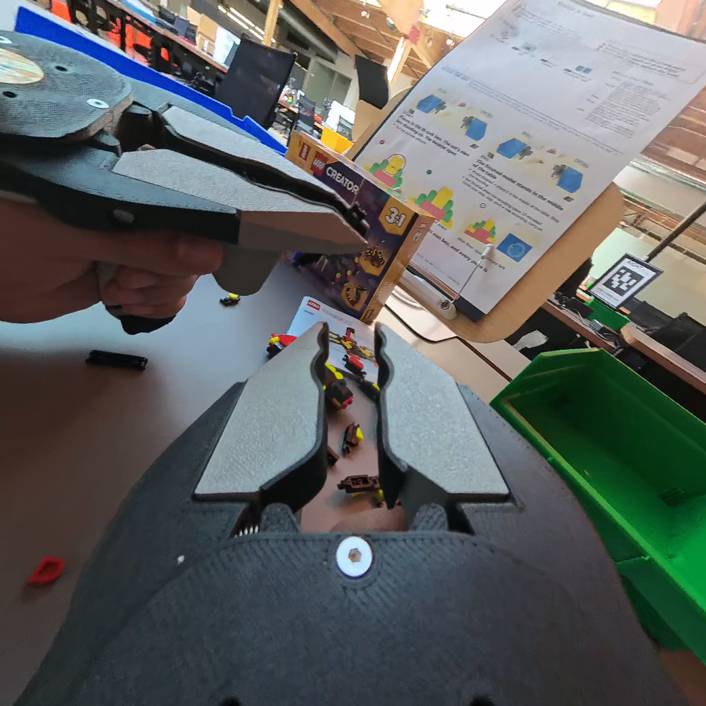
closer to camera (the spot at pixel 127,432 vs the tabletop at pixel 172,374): The spot at pixel 127,432.
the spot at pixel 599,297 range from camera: 200 centimeters.
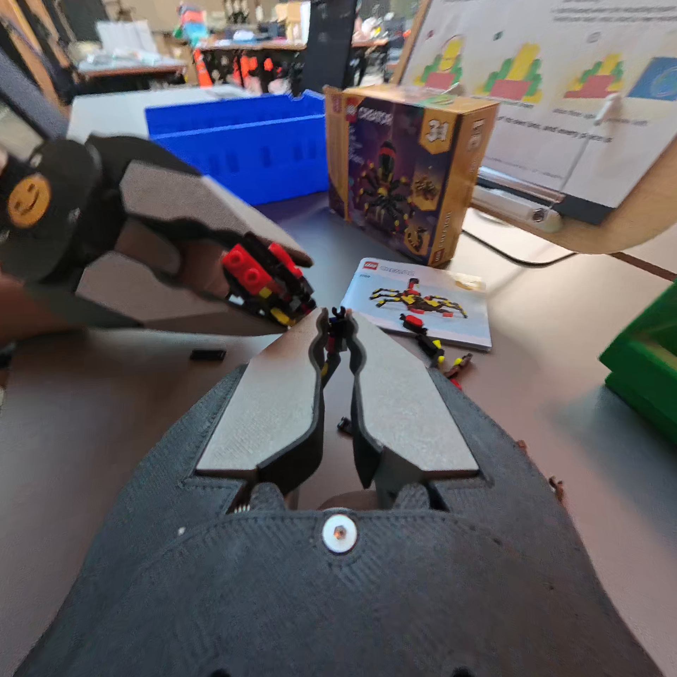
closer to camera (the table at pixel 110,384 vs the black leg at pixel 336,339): The black leg.
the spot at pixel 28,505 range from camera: 17 centimeters.
